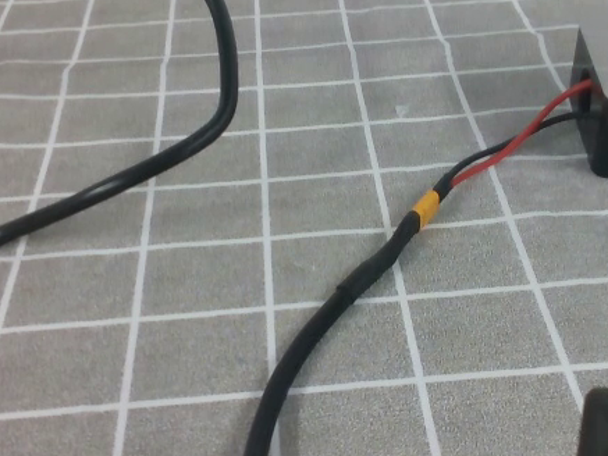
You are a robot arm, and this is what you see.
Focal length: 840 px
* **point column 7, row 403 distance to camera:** 0.279 metres
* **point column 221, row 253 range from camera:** 0.330 metres
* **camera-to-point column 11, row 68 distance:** 0.455 metres
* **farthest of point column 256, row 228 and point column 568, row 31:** point column 568, row 31
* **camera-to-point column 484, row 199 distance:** 0.346 metres
